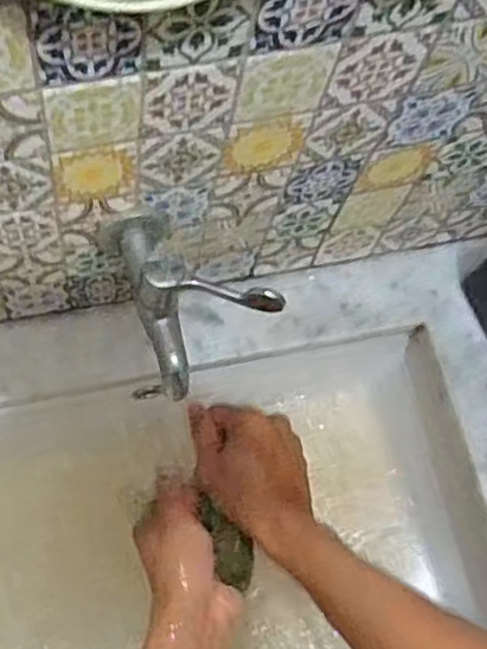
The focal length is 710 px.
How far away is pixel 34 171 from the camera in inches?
15.01

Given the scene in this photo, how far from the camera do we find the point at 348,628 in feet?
1.448

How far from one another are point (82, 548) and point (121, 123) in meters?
0.391

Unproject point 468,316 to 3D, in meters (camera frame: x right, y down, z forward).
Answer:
(0.175, -0.004, 0.604)

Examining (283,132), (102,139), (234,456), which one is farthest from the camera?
(234,456)

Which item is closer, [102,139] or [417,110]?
[102,139]

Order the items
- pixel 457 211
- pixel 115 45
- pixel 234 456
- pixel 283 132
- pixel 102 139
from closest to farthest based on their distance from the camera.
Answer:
pixel 115 45 → pixel 102 139 → pixel 283 132 → pixel 234 456 → pixel 457 211

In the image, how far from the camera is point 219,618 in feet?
1.492

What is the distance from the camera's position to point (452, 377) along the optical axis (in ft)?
1.929

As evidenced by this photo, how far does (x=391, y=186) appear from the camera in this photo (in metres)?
0.517

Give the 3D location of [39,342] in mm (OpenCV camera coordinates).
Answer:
(-159, 14, 541)

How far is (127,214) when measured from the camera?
0.442 metres

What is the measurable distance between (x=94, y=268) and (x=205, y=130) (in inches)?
5.91

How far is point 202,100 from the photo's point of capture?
36.8 centimetres

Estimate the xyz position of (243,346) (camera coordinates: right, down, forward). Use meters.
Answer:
(-0.002, 0.018, 0.566)

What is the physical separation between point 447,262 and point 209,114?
0.306 m

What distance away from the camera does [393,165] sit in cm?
48.8

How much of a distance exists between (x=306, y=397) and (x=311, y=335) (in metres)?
0.124

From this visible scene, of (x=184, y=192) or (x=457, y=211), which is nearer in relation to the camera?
(x=184, y=192)

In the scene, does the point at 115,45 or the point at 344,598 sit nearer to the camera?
the point at 115,45

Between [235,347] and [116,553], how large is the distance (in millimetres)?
214

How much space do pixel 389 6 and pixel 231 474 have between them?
30.9cm

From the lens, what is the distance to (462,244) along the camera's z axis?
0.627 metres
